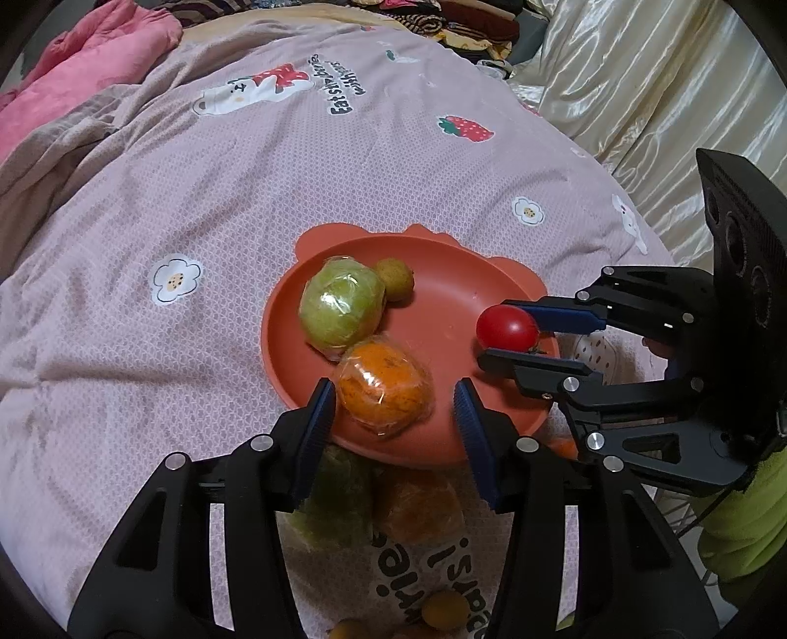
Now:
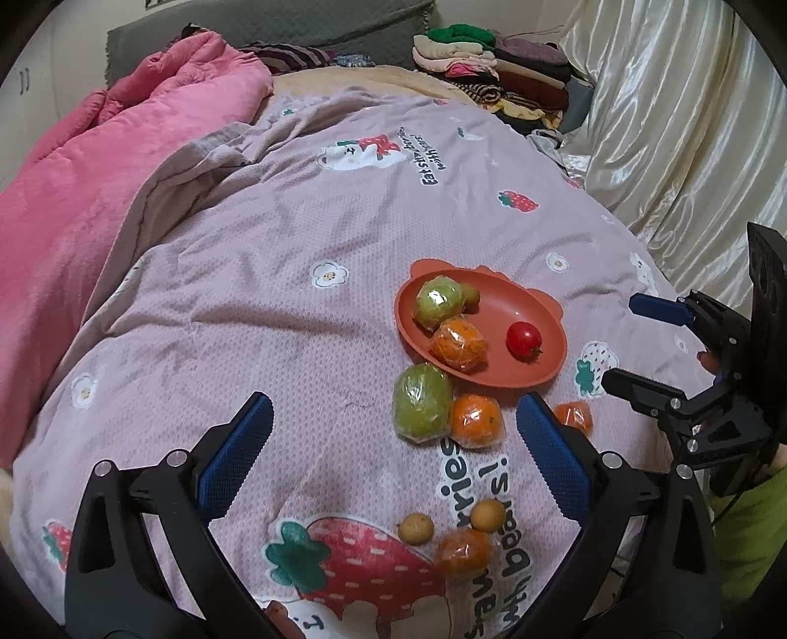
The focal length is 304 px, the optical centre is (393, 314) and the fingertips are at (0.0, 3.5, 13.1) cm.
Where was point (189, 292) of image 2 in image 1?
[30, 341]
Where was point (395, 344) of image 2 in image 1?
[271, 393]
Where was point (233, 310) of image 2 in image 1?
[63, 366]
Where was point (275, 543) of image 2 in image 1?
out of view
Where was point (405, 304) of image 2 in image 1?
[284, 315]
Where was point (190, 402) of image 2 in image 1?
[58, 500]
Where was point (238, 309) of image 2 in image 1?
[66, 365]
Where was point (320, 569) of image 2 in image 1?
out of view
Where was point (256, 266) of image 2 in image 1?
[89, 286]
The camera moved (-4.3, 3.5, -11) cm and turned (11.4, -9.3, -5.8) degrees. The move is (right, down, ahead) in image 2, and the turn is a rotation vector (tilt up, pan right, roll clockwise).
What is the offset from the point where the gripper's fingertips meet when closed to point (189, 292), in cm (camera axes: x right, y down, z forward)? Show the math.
Same point in image 1: (30, 341)
Lens distortion: significant, but it mostly cancels in the depth
With the camera's turn undone = (30, 341) rotated by (-11.4, 9.3, 5.8) degrees = (121, 364)
Shift in y = 364 - 292 = 72 px
Pixels from centre = 364 - 314 = 50 px
Depth = (focal length * move down - pixels from centre * move ahead) / shift = (304 * 3.5 - 50 * (-11)) / 72 = (1064 - (-550)) / 72 = 1614 / 72 = 22.4 cm
Right of the camera ~ -18.1 cm
Down from the camera ~ -2.0 cm
Offset = (right, down, depth) - fingertips = (-18.1, -2.0, 22.4) - (0.0, 3.5, 13.1) = (-18.1, -5.5, 9.3) cm
Would closing now pinch that exact spot? no
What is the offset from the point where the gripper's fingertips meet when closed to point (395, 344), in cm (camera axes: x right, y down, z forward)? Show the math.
Same point in image 1: (271, 393)
Lens distortion: small
With the camera's turn undone = (271, 393) rotated by (-11.4, 9.3, 5.8) degrees = (309, 445)
Shift in y = 445 - 344 = 101 px
Pixels from centre = 445 - 314 = 131 px
Depth = (focal length * move down - pixels from centre * move ahead) / shift = (304 * 3.5 - 131 * (-11)) / 101 = (1064 - (-1441)) / 101 = 2505 / 101 = 24.8 cm
Right of the camera = (x - centre x) * depth / focal length = (395 - 393) * 24.8 / 304 = 0.2 cm
Down from the camera = (y - centre y) * depth / focal length = (344 - 314) * 24.8 / 304 = 2.4 cm
Offset = (right, down, depth) - fingertips = (0.2, 2.4, 24.8) - (0.0, 3.5, 13.1) = (0.2, -1.1, 11.7) cm
Would closing now pinch that exact spot? no
